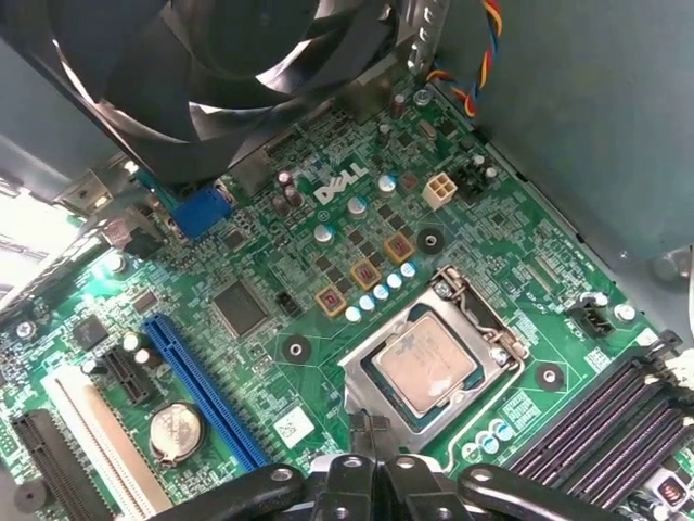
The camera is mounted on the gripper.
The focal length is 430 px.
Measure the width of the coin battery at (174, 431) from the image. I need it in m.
0.024 meters
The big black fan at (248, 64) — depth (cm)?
10.5 centimeters
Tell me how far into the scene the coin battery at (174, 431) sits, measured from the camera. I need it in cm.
16.2 centimeters
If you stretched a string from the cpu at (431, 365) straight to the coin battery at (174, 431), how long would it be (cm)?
10.1 centimeters
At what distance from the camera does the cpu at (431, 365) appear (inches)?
6.6 inches
